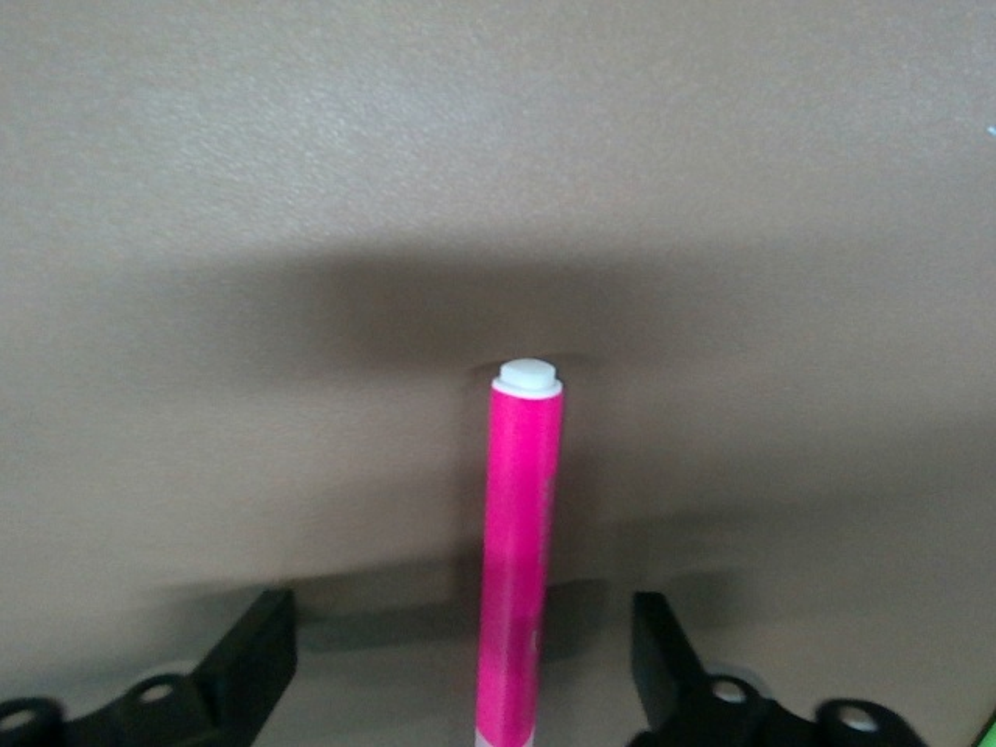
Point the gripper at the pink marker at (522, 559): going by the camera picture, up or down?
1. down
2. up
2.

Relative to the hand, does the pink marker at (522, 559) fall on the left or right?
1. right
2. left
1.

